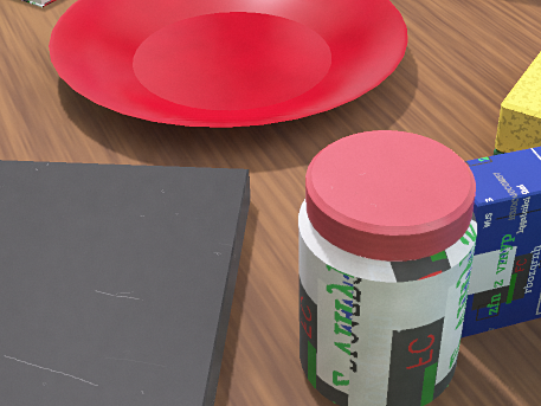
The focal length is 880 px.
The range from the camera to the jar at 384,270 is 0.285 metres.
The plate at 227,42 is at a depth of 0.559 metres.
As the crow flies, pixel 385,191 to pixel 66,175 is 0.191 metres.
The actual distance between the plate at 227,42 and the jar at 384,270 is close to 0.307 metres.
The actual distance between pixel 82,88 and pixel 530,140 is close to 0.241 metres.
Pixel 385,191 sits 0.290 metres from the camera.
